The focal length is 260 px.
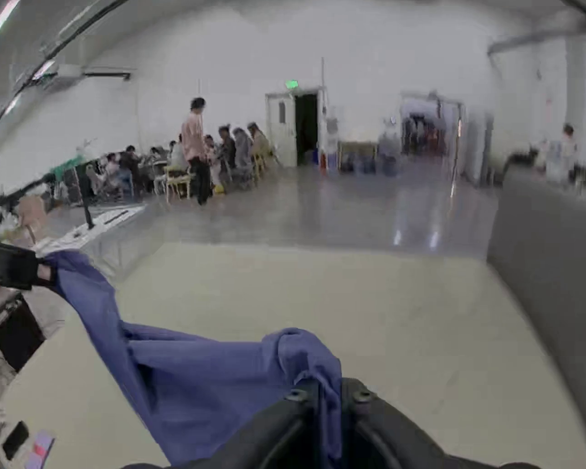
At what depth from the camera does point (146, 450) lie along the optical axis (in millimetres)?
416

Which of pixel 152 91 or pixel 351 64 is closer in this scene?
pixel 351 64

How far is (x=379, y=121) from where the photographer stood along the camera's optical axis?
6008 millimetres

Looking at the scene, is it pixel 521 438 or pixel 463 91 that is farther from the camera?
pixel 463 91

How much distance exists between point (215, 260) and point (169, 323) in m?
0.48

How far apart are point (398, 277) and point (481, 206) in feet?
13.31

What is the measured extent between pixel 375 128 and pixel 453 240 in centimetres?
454.5

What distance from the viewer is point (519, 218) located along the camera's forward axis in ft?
2.62

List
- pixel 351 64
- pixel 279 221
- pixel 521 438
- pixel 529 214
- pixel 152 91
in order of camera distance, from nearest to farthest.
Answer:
pixel 521 438 → pixel 529 214 → pixel 279 221 → pixel 351 64 → pixel 152 91

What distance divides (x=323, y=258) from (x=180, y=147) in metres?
4.21

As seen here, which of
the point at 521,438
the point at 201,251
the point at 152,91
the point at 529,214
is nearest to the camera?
the point at 521,438

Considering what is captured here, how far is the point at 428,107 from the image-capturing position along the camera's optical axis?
5835 millimetres

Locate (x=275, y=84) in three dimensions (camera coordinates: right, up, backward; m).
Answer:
(-0.566, 3.940, -6.137)

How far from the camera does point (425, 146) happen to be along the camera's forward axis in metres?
6.37

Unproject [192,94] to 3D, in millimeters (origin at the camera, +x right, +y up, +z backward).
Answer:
(-2948, 4062, -6566)

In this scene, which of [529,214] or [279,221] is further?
[279,221]

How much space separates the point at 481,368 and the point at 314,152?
7.21 metres

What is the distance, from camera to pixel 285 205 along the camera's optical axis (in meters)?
3.88

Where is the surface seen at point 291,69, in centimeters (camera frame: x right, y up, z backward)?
(-15.2, 425.2, -590.8)

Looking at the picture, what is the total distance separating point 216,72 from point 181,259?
692.5 cm

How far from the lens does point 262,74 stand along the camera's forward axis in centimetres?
608.1

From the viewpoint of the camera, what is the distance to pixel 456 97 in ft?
17.23

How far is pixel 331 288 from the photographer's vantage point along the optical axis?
1.01m
